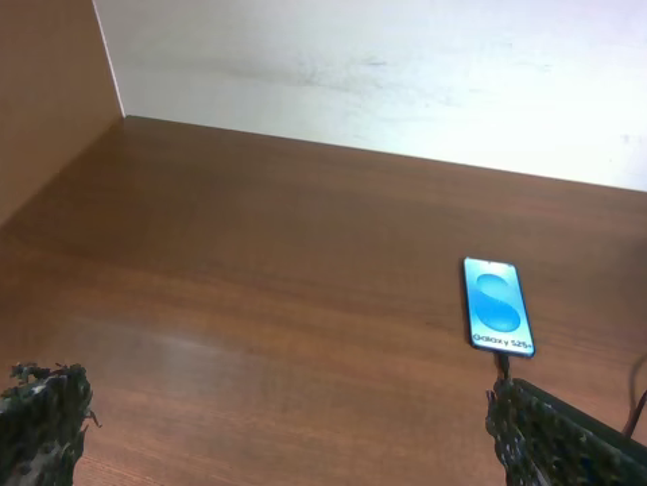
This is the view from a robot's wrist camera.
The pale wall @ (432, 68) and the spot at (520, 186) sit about 27.3 centimeters from each other.
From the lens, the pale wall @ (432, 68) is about 76.2 centimeters away.
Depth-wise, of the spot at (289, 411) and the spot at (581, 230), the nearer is the spot at (289, 411).
